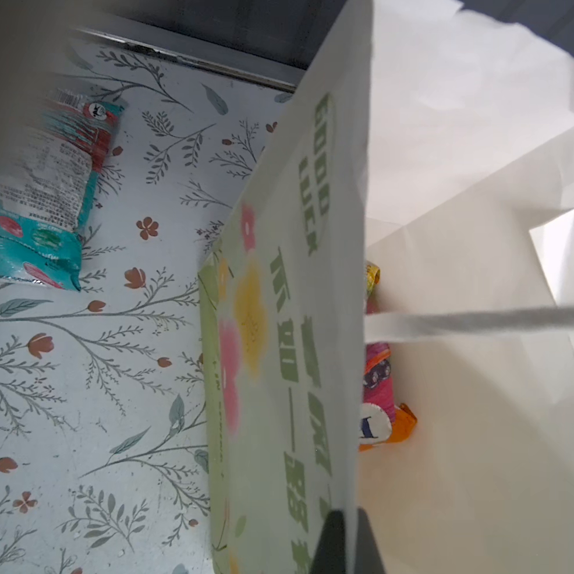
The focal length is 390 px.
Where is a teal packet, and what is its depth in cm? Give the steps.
Location: (27, 220)
Opposite edges: (17, 280), (63, 89)
Span in pixels = sqrt((63 - 17)^2 + (280 - 89)^2) = 196 px
Actual span ≈ 13.2 cm
Distance from the camera = focal length * actual span / span in pixels = 390 * 13.2 / 196 = 26.3 cm
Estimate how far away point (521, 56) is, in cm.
11.7
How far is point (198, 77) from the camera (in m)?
0.35
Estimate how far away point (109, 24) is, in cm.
33.4
